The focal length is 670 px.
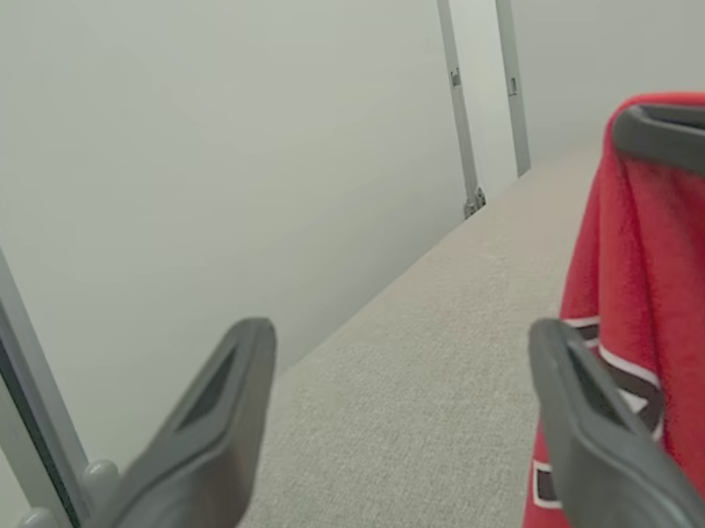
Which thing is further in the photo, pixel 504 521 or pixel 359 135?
pixel 359 135

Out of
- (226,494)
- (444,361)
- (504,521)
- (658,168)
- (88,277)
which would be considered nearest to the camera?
(226,494)

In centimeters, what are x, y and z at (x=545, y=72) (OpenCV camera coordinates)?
(39.9, -39.4, 133.7)

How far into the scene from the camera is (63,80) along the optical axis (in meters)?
0.696

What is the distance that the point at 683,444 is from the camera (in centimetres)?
13.5

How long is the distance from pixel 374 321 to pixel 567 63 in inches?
36.15

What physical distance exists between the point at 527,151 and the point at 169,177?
34.32 inches

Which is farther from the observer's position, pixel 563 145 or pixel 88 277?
pixel 563 145

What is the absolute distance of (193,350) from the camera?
0.834 m

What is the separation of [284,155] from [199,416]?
909 mm

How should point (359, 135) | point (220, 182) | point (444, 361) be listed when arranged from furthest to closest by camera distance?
point (359, 135) > point (220, 182) > point (444, 361)

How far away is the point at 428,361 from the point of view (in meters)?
0.492

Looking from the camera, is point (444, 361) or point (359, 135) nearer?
point (444, 361)

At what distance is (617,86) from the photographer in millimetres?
1247

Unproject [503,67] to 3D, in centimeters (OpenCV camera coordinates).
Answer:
(32.5, -41.9, 139.6)

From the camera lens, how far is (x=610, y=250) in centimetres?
14.2

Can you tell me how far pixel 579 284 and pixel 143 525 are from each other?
0.373 feet

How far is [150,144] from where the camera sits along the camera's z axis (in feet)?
2.570

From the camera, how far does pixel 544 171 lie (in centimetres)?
98.3

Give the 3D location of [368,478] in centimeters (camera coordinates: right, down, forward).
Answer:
(1.1, 12.9, 39.4)

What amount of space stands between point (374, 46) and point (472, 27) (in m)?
0.334

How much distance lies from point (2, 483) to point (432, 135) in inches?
39.38

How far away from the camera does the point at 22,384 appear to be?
664mm
